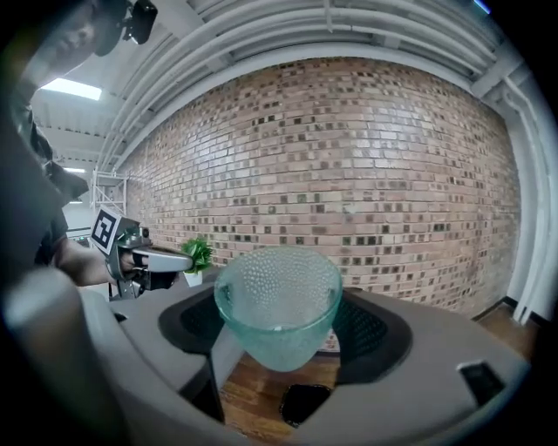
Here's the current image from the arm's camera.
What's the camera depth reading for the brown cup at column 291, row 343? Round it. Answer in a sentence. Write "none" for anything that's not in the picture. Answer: none
At which pixel can you see an upright green cup, and how far away, in inches? Write "none" for anything that's not in the picture. Answer: column 277, row 306, 4 inches
